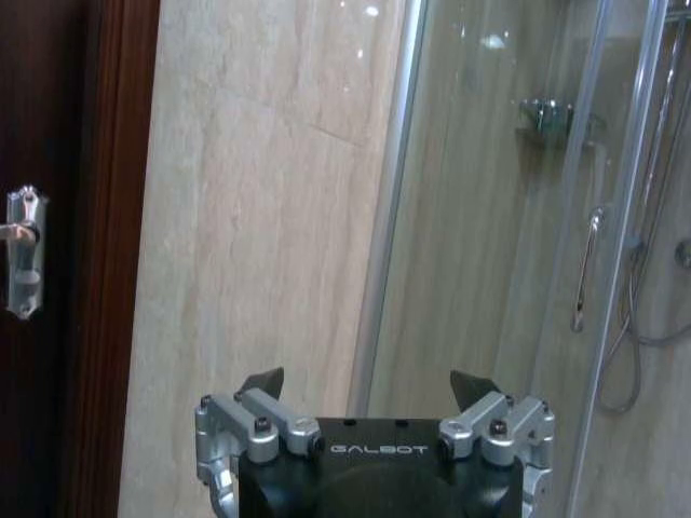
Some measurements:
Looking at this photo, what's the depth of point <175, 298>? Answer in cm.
It's 53.8 centimeters away.
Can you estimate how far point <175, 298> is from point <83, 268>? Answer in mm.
Roughly 120 millimeters.
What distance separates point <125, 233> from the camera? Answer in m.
0.473 meters, roughly.
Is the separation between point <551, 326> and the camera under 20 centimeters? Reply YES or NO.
NO
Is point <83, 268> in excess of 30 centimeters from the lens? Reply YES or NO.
YES
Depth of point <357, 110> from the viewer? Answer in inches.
28.7 inches or so.
